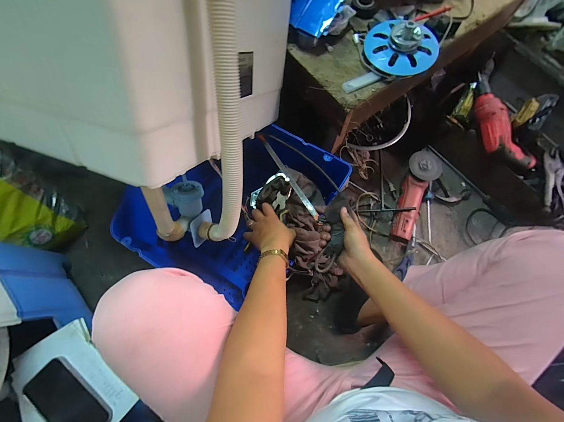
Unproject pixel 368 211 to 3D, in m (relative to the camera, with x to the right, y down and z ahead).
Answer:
(0.276, 0.001, 0.780)

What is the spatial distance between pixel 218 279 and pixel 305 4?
2.275 ft

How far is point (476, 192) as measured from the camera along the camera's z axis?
796 millimetres

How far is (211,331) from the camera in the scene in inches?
12.21

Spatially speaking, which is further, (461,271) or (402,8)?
(402,8)

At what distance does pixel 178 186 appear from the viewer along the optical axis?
1.446 feet

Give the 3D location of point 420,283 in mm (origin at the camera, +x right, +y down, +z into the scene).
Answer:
(293, 155, 516)

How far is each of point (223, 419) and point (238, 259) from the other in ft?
1.557

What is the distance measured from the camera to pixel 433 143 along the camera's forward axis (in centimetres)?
81.7

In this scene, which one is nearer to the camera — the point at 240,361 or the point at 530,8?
the point at 240,361

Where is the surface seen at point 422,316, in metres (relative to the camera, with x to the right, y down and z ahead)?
(0.204, 0.154, 0.352)

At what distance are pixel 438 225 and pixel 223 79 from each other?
2.535ft

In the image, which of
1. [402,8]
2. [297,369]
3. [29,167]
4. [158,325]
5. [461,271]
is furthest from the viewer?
[29,167]

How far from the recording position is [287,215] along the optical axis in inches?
22.98

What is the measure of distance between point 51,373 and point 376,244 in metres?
0.817

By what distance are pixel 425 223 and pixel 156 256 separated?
79.2 centimetres

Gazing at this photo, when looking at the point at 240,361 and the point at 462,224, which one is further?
the point at 462,224

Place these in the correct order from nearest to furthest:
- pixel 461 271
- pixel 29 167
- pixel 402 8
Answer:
1. pixel 461 271
2. pixel 402 8
3. pixel 29 167

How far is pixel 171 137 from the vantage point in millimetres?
318

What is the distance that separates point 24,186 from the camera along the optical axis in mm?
622

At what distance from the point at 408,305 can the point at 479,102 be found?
678 millimetres

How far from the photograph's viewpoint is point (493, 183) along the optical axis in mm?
755

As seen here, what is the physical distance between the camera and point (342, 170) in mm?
587
